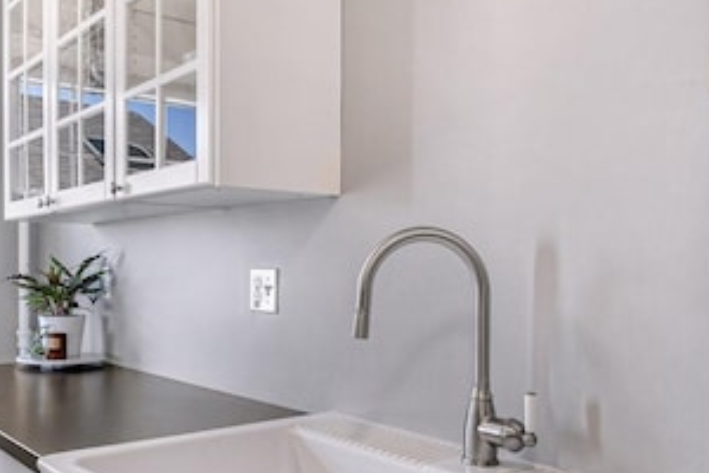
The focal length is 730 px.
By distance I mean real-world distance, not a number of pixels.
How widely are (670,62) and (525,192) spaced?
0.29 m

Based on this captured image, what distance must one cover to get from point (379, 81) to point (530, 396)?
696 mm

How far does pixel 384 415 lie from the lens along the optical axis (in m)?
1.47

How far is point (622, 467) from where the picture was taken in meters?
1.13

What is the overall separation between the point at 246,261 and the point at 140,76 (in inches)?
20.4

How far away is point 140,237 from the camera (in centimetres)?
222

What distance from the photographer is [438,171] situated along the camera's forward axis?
139 cm

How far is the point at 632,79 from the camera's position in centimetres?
114

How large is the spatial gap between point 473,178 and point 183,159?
0.58 meters

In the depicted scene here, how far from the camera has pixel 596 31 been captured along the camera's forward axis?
1.18 m

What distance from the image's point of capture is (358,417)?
60.0 inches

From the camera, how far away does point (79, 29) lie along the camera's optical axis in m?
1.82

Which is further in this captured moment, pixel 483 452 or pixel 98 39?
pixel 98 39

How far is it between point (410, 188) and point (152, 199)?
64cm

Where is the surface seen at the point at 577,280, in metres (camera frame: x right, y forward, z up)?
(0.34, 1.19, -0.07)

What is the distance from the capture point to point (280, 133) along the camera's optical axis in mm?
1479

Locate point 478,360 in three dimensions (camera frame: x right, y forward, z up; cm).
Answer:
(19, 118, -20)

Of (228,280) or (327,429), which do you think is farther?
(228,280)

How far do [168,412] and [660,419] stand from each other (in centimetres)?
99

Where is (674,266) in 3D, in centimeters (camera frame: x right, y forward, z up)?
(44, 109, -4)

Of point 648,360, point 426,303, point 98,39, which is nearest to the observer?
point 648,360

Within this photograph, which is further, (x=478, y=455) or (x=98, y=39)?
(x=98, y=39)

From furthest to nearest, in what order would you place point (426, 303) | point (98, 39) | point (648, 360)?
point (98, 39), point (426, 303), point (648, 360)
